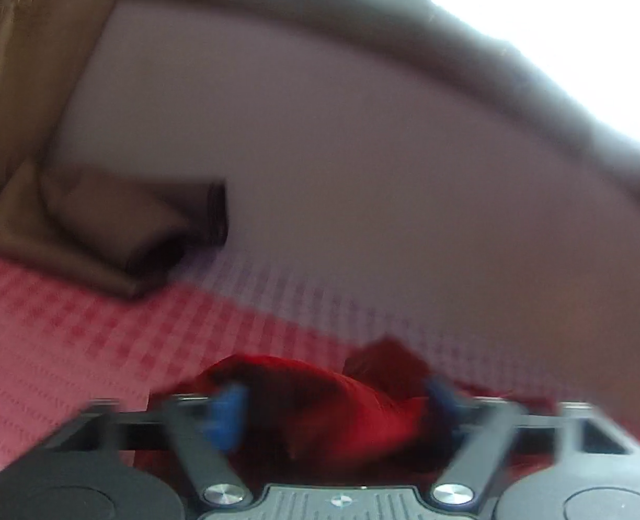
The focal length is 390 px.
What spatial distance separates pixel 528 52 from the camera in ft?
1.326

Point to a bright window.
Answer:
[607,18]

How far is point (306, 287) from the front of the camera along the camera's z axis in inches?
19.94

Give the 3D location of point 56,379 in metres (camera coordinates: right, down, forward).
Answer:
(-0.216, 0.090, 0.252)

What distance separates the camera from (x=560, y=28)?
41.5cm

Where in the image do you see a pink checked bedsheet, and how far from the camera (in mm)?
(58, 337), 288 mm

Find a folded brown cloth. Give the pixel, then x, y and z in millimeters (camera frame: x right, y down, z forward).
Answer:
(100, 222), at (-243, -45, 382)

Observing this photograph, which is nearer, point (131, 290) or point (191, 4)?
point (131, 290)

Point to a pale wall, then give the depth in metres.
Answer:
(345, 159), 0.473 metres

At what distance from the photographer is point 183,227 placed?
414 mm

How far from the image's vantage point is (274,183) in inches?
19.55

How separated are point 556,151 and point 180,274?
0.480 metres

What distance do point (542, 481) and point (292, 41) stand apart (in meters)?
0.522

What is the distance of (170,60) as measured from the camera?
0.481 metres

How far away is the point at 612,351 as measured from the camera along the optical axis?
0.451 metres

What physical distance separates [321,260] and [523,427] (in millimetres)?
437

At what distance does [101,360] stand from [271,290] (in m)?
0.230

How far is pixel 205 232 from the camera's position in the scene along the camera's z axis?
0.465 meters

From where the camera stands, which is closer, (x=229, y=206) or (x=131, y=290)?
(x=131, y=290)

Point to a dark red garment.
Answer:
(345,410)

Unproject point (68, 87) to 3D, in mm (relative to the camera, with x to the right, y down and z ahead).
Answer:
(-371, -258, 443)
